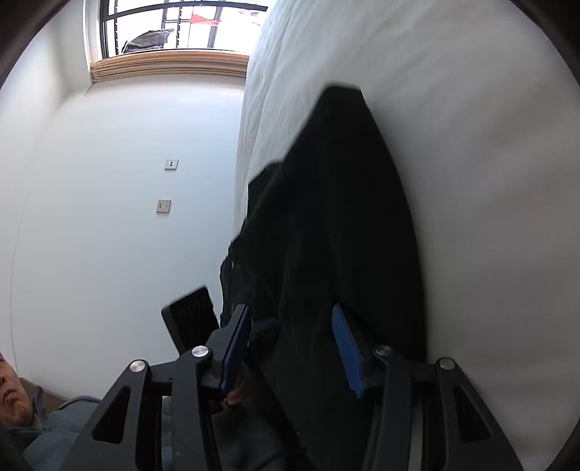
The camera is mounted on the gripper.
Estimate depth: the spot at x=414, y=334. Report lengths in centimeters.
7.3 cm.
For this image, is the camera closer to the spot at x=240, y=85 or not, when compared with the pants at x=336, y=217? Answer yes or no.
No.
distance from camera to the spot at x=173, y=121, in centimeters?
133.9 cm.
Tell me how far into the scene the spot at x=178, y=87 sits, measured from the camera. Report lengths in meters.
1.461 m.
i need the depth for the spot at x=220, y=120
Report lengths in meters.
1.487 m.
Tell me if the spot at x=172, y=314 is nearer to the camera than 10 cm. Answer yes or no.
No.
